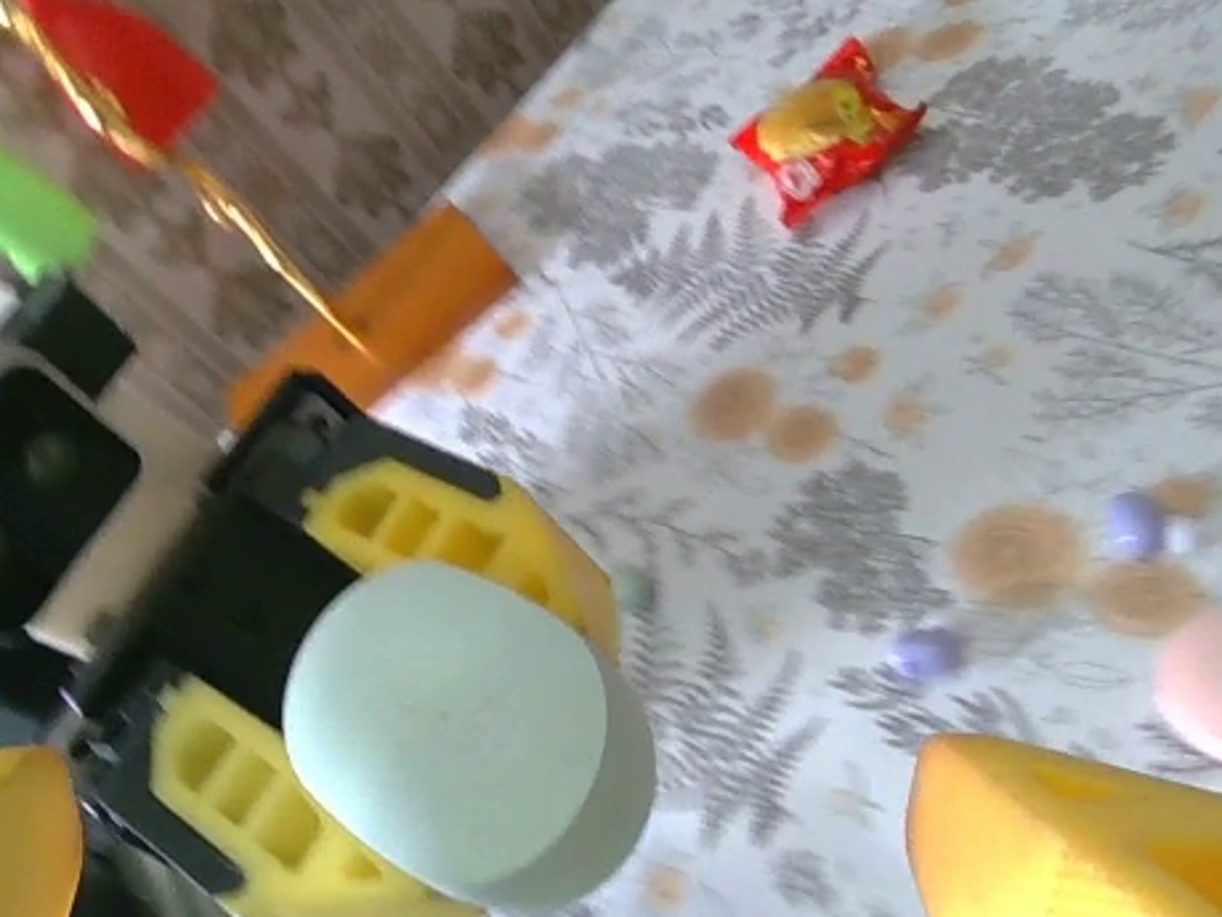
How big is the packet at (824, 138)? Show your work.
Physical span ~ 7.2 cm
Edge pixels: (769, 176), (888, 95)
Span in the image = sqrt((888 - 769)**2 + (176 - 95)**2) = 144 px
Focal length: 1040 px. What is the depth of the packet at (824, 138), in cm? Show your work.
Distance = focal length * physical span / span in the image = 1040 * 7.2 / 144 = 52.0 cm
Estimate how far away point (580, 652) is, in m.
0.141
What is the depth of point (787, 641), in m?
0.391
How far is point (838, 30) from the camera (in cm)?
60.8
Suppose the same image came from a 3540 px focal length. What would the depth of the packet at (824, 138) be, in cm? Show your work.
Distance = focal length * physical span / span in the image = 3540 * 7.2 / 144 = 177.0 cm
